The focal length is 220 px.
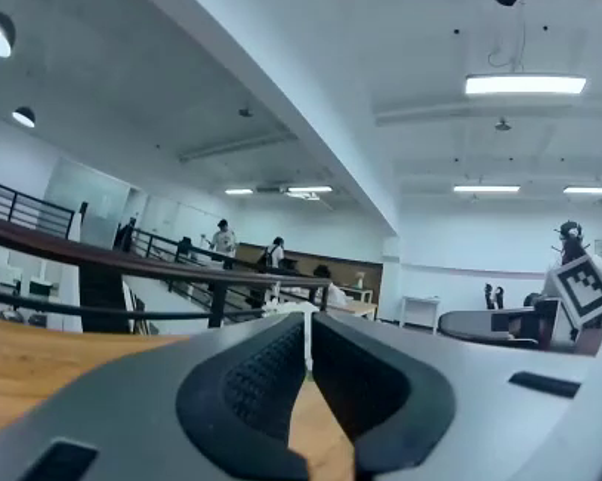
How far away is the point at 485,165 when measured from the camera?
3.352 m

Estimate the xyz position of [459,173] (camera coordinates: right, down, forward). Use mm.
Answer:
(3223, -1266, 3832)

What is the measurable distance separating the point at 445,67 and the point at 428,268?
3890 mm

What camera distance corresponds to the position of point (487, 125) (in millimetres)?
2461

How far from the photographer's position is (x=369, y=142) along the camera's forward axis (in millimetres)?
2817

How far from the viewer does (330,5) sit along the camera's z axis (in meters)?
1.480

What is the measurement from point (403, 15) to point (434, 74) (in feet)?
2.996

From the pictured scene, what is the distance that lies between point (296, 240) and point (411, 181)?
310.0 centimetres

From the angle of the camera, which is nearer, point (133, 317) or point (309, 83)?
point (133, 317)

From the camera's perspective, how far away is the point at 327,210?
18.295ft

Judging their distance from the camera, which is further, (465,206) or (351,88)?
(465,206)

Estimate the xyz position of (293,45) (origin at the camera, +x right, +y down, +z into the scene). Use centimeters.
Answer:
(-6.1, -143.6, 128.4)

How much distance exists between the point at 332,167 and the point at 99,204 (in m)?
5.464

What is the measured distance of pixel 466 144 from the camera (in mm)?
2995

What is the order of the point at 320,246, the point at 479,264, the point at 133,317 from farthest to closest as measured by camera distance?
the point at 320,246
the point at 479,264
the point at 133,317

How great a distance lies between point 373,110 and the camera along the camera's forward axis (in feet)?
9.305

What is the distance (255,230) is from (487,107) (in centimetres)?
549.9

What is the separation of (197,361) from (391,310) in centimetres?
532.6

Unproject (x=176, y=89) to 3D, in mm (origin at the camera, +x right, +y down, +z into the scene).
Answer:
(-1940, -2254, 2701)

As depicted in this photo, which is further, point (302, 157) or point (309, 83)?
point (302, 157)

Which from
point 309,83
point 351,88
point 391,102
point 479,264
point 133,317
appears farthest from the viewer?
point 479,264

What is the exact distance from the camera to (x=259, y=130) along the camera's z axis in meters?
3.654

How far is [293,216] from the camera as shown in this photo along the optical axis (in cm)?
584.2
